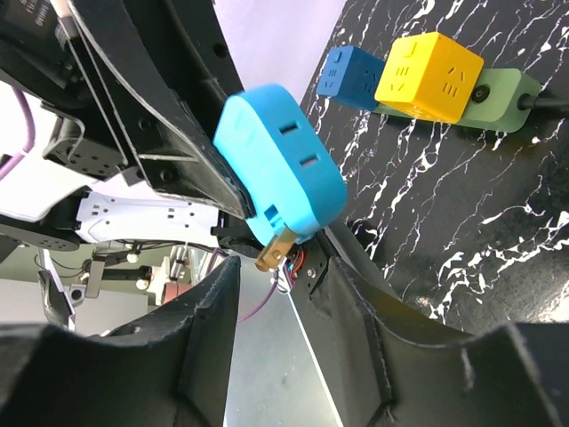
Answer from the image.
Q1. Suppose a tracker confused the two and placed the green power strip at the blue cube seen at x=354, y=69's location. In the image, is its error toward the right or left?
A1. left

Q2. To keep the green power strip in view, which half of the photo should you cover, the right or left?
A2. left

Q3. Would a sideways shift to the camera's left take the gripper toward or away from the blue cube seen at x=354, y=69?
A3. away from

